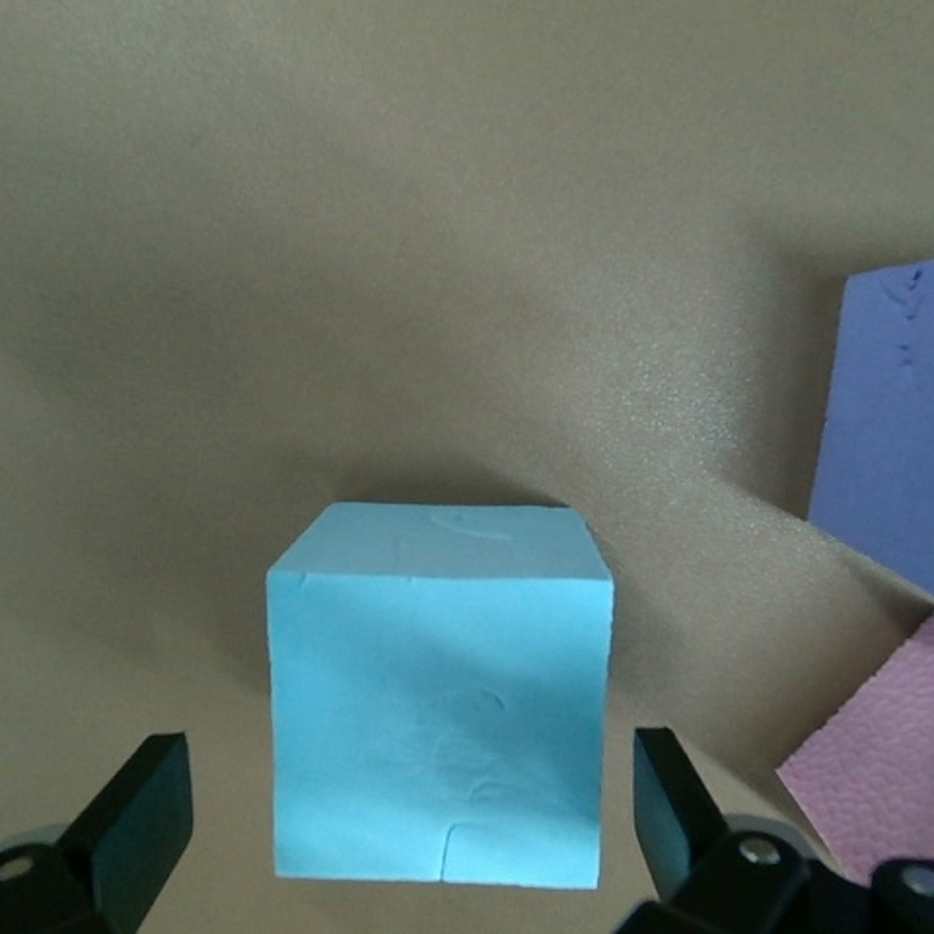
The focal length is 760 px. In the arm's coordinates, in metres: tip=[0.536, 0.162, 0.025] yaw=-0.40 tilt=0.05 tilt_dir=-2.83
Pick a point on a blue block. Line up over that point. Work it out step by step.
Blue block: at (436, 691)
Spot straight below the gripper: (412, 744)
Offset right in the picture ≈ 0.008 m
Offset up in the picture ≈ 0.026 m
Picture right, in the arm's axes = (cos(yaw), sin(yaw)) = (cos(-0.40), sin(-0.40)) = (0.921, -0.389)
Picture up, in the arm's axes = (-sin(yaw), cos(yaw)) = (0.389, 0.921)
Move = offset right × picture right + offset up × picture up = 0.008 × (0.921, -0.389) + 0.026 × (0.389, 0.921) = (0.017, 0.021) m
Goal = tip + move = (0.536, 0.162) + (0.017, 0.021) = (0.553, 0.183) m
Distance to move = √(0.017² + 0.021²) = 0.027 m
Lined up to begin with (within 0.02 m)? 0.027 ≥ 0.02, so no
